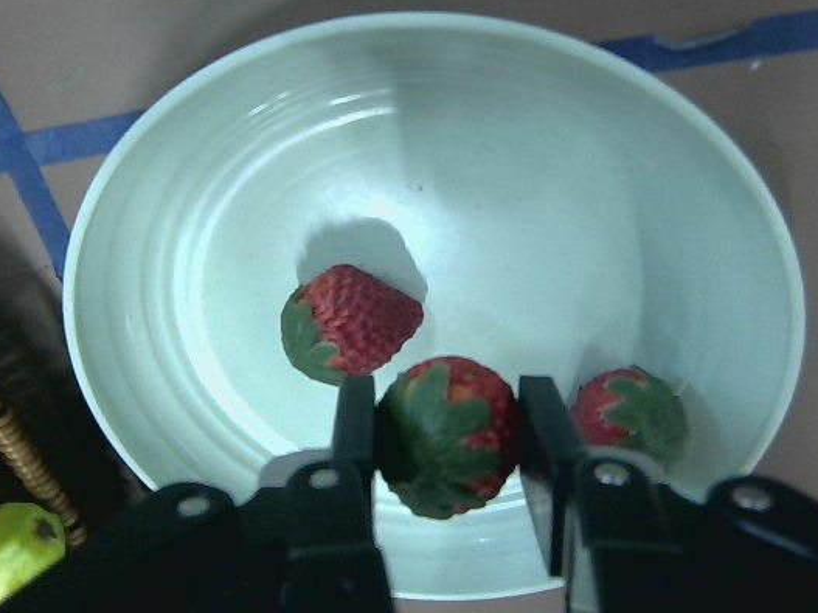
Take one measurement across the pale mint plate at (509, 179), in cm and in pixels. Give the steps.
Actual size: about 17.6 cm
Opposite edges: (66, 260), (793, 252)
Size in pixels = sqrt((793 - 66)^2 + (260 - 252)^2) = 727 px
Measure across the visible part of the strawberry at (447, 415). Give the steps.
Actual size: about 3.2 cm
Opposite edges: (447, 357), (447, 519)
Size in pixels = 519 - 357 = 162 px
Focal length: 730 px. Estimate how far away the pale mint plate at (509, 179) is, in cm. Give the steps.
Distance from the camera = focal length * actual size / size in pixels = 730 * 17.6 / 727 = 17.7 cm
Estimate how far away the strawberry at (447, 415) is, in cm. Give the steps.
Distance from the camera = focal length * actual size / size in pixels = 730 * 3.2 / 162 = 14.4 cm
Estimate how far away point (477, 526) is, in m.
0.248
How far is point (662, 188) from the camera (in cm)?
17.8
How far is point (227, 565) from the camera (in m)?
0.101
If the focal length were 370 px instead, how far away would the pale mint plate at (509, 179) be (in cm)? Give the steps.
Distance from the camera = focal length * actual size / size in pixels = 370 * 17.6 / 727 = 9.0 cm
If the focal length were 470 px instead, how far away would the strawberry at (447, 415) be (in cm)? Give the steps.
Distance from the camera = focal length * actual size / size in pixels = 470 * 3.2 / 162 = 9.3 cm
